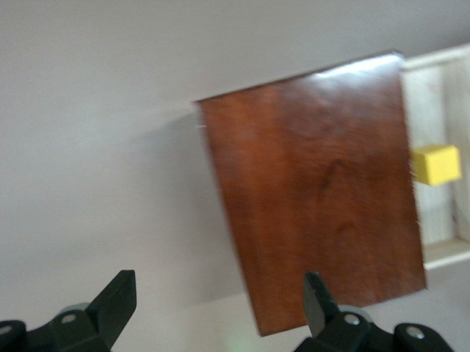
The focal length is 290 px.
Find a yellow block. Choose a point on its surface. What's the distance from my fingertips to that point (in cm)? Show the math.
Where the fingertips would meet: pixel (219, 286), depth: about 16.4 cm
Yellow block: pixel (436, 161), depth: about 42.9 cm
Ahead = object depth - fingertip depth = 42.9 - 16.4 = 26.5 cm
Right of the fingertips: about 31.4 cm
Down from the fingertips: about -8.9 cm
Straight-line distance = sqrt(ahead^2 + right^2 + down^2) = sqrt(26.5^2 + 31.4^2 + (-8.9)^2) = 42.0 cm
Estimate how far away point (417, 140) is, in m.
0.465
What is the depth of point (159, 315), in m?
0.637
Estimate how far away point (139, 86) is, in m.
0.534
